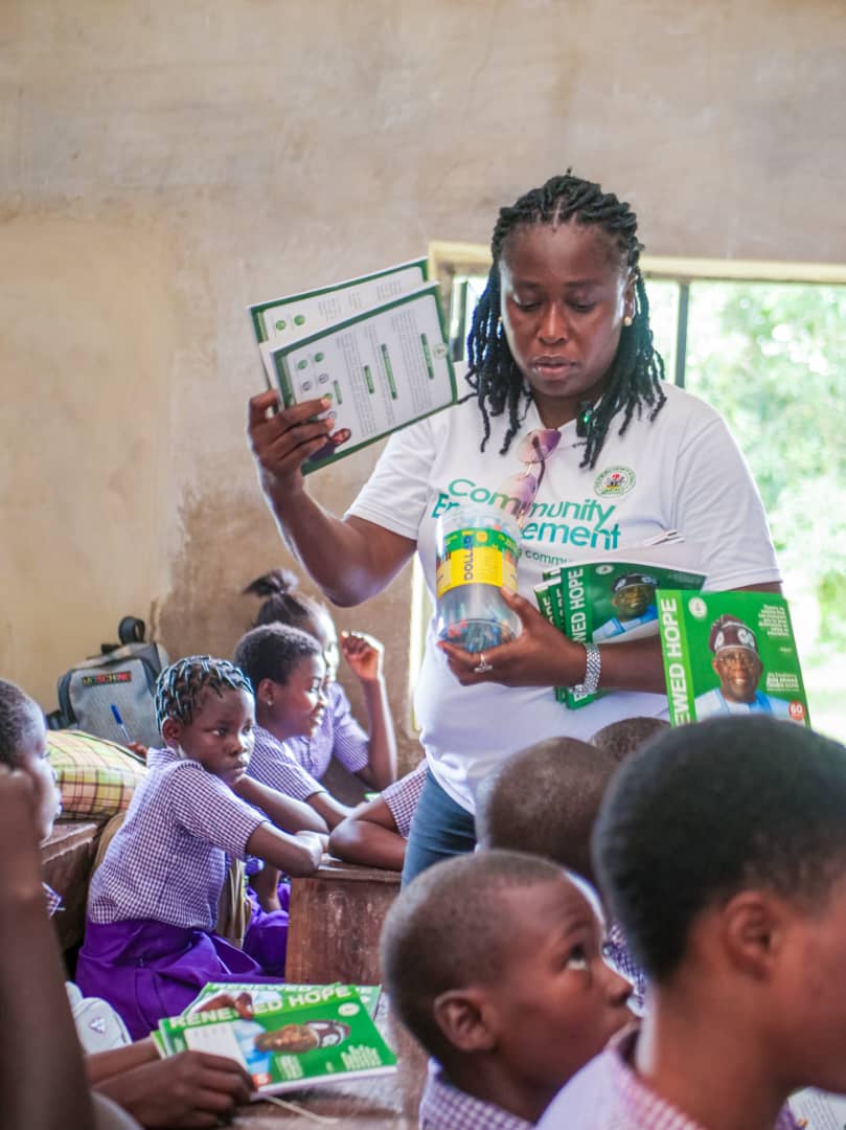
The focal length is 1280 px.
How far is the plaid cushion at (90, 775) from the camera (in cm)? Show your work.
Edges: (48, 760), (145, 760)
True span ≈ 26.0 cm
Span in the image = 145 − 48 = 97 px
Distance from the camera = focal length × true span / span in the image = 1280 × 26.0 / 97 = 343.1 cm
